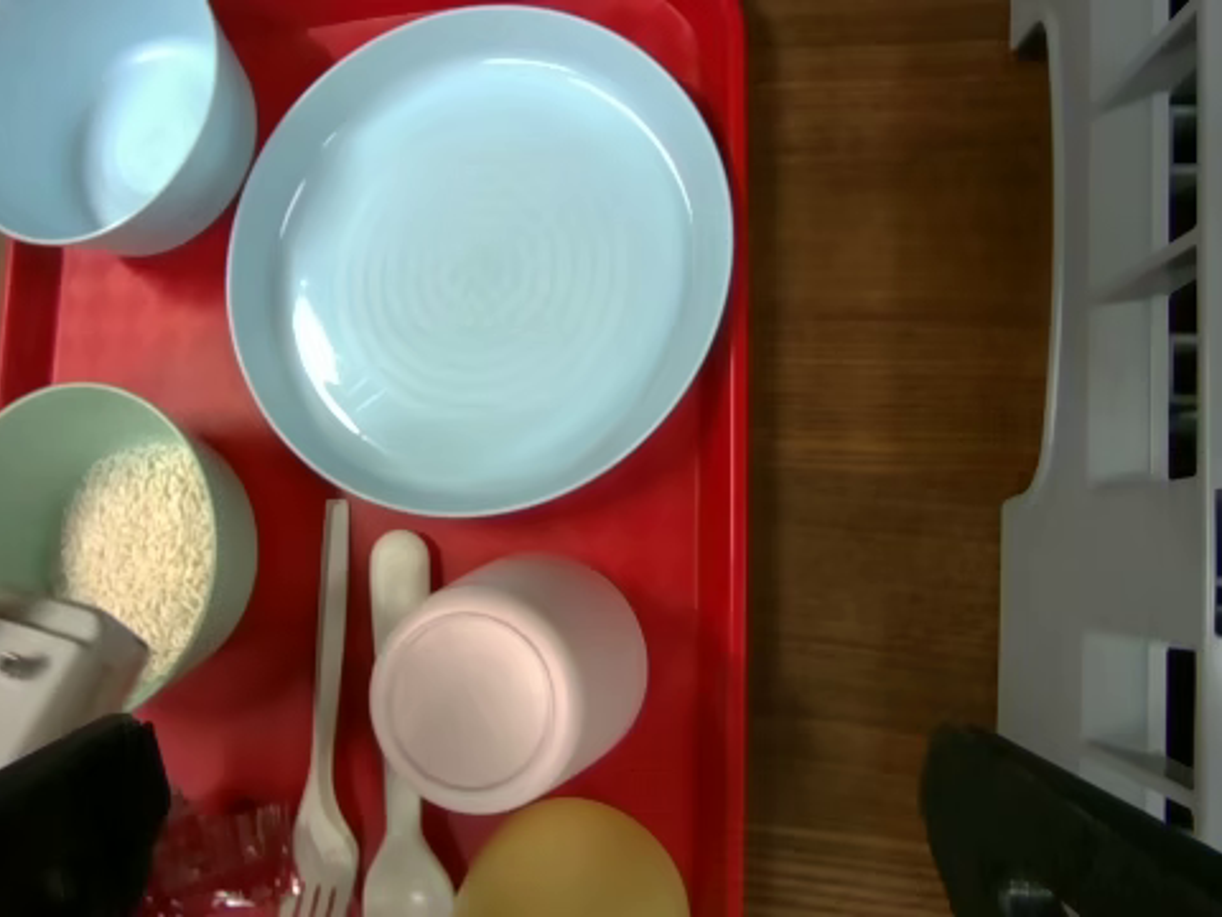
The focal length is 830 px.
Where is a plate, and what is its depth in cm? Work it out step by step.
Position in the image: (479, 263)
Edges: (230, 262), (731, 262)
Span in the image = 731 - 230 = 501 px
Actual span ≈ 18.5 cm
Distance from the camera = focal length × actual span / span in the image = 830 × 18.5 / 501 = 30.6 cm
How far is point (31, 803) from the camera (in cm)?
7.2
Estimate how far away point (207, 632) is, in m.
0.278
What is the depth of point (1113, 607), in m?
0.197
